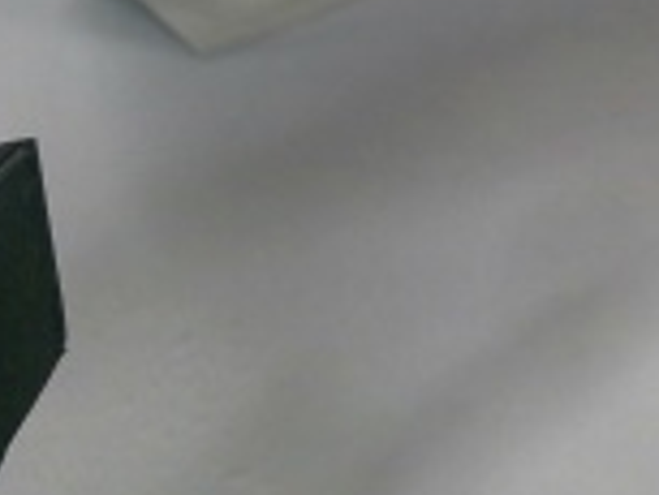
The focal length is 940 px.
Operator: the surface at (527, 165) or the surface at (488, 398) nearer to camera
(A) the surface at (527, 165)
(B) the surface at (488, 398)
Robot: (B) the surface at (488, 398)
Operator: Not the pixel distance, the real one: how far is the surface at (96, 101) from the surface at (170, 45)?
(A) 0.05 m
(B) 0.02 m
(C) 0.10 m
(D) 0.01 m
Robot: (B) 0.02 m
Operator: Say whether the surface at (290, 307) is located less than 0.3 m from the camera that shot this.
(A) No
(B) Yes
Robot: (B) Yes
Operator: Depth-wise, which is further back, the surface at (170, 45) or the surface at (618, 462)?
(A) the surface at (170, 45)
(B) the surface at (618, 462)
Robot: (A) the surface at (170, 45)
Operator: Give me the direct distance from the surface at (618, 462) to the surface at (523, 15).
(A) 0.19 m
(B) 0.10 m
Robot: (B) 0.10 m
